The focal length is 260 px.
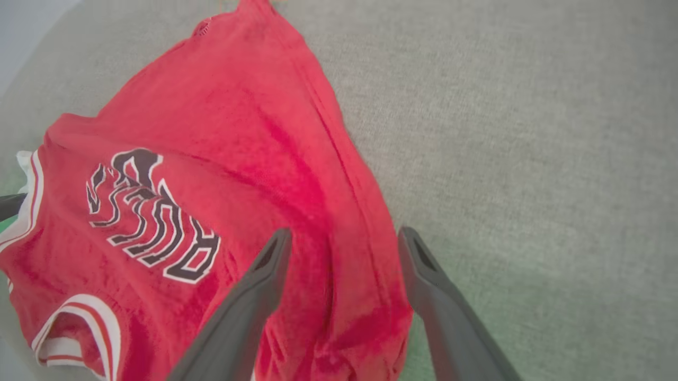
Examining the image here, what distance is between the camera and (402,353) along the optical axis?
13.6 centimetres

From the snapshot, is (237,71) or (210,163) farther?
(237,71)

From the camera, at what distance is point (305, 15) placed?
9.82 inches

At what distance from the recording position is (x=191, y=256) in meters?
0.172

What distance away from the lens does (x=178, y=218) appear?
17.7cm

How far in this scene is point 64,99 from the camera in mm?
310

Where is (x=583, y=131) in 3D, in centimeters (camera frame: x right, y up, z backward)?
(15.1, 3.5, -15.4)

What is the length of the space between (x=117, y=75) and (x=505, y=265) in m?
0.414

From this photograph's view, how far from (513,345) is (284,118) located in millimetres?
192

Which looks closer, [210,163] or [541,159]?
[541,159]

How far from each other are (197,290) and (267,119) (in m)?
0.126

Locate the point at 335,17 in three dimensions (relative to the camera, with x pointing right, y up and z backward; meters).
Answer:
(-0.002, 0.159, -0.239)

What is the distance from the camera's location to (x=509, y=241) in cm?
14.1

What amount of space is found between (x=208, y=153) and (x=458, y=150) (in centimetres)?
17.7

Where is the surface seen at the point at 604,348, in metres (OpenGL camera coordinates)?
(0.129, -0.078, -0.118)

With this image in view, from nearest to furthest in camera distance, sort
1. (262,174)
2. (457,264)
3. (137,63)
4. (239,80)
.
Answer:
(457,264) → (262,174) → (239,80) → (137,63)

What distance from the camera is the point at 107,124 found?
0.770 feet

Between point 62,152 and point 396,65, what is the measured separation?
30.4 centimetres

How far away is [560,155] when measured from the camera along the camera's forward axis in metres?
0.152

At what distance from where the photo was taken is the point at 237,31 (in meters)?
0.236

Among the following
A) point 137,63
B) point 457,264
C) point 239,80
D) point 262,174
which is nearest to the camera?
point 457,264

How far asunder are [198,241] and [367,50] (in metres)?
0.193

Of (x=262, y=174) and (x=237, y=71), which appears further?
(x=237, y=71)
